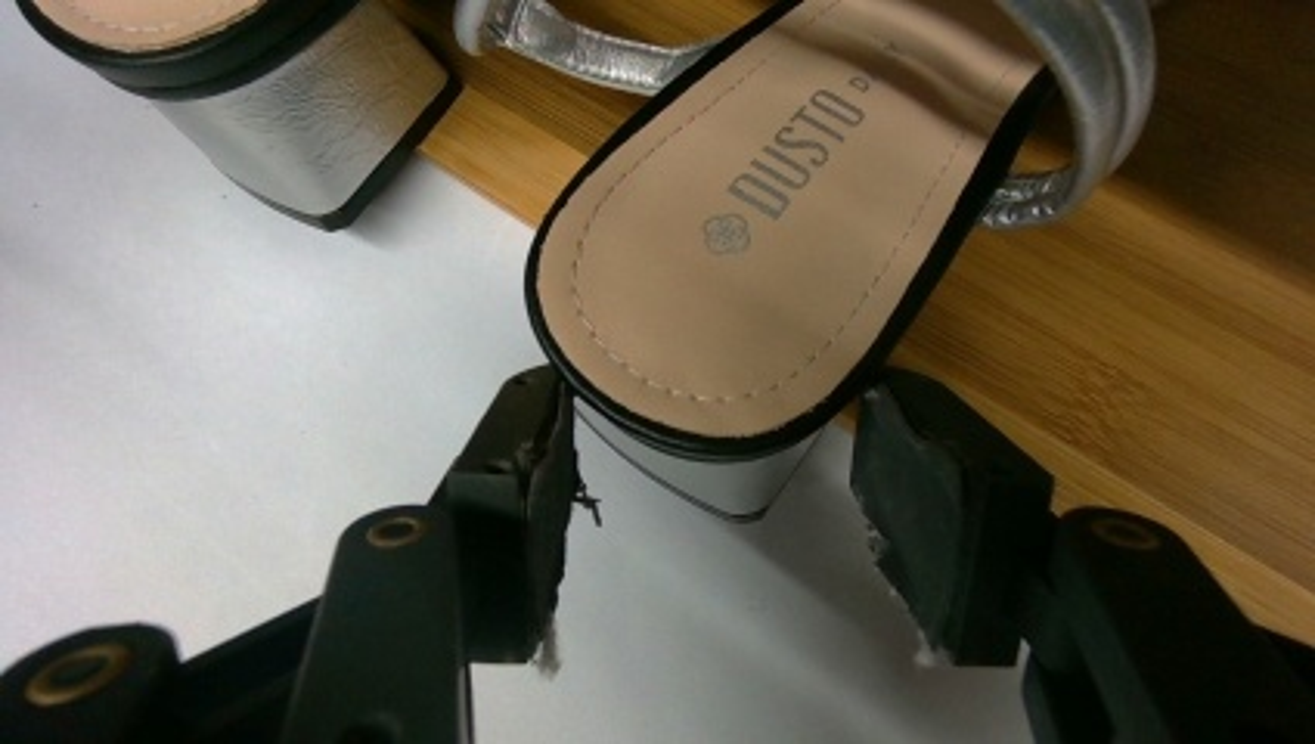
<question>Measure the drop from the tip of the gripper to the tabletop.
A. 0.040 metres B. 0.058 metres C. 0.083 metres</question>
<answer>A. 0.040 metres</answer>
